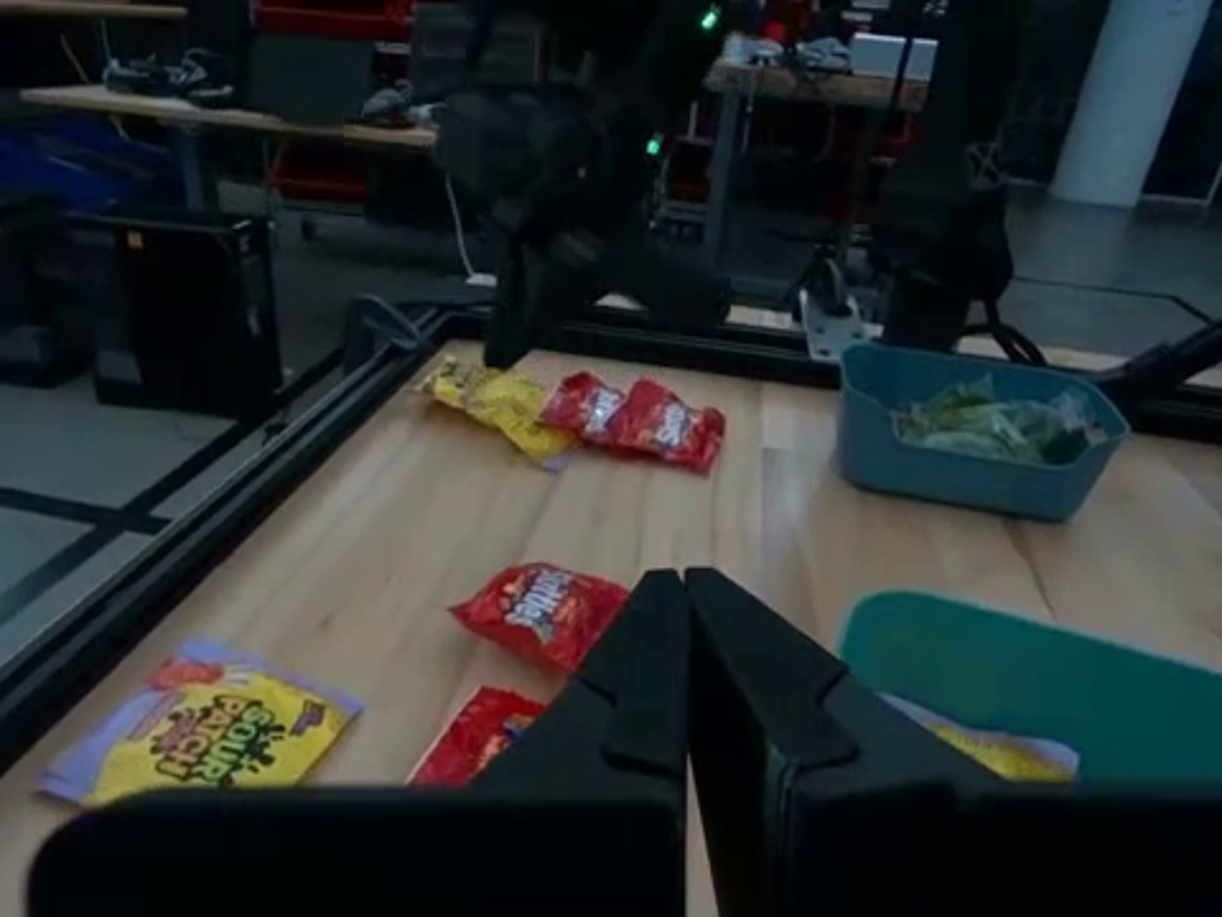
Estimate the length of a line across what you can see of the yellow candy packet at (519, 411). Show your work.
Real size ≈ 10.0 cm
Edge pixels: (444, 365), (574, 445)
Size in the image = √((574 - 444)² + (445 - 365)²) = 153 px
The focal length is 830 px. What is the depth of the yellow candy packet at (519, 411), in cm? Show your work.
Depth = focal length · real size / size in the image = 830 · 10.0 / 153 = 54.2 cm
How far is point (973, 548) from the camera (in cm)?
44.1
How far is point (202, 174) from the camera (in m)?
2.833
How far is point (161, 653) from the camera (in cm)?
32.3
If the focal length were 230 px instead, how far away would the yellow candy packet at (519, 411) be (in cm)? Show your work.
Depth = focal length · real size / size in the image = 230 · 10.0 / 153 = 15.0 cm
